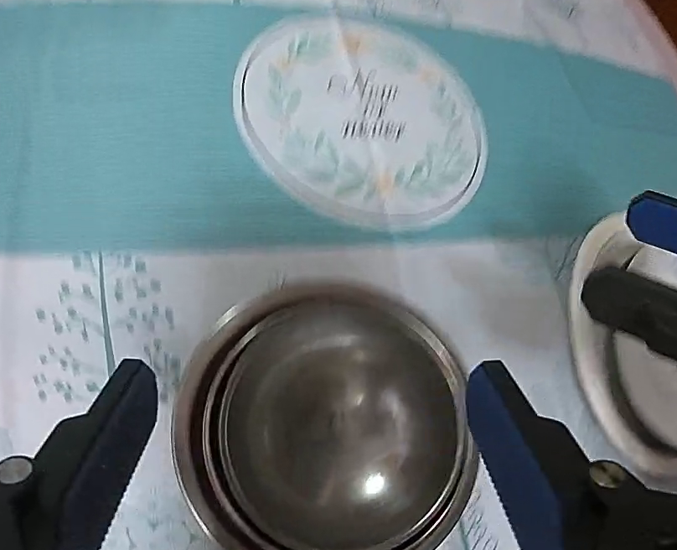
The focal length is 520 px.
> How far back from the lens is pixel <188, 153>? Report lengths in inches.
around 12.5 in
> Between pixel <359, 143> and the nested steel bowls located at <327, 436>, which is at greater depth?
pixel <359, 143>
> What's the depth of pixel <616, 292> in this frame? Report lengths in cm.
around 13.0 cm
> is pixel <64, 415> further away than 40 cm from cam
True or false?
false
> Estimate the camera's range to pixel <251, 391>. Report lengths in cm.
around 20.9 cm
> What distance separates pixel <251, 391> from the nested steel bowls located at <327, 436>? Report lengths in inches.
around 1.5 in
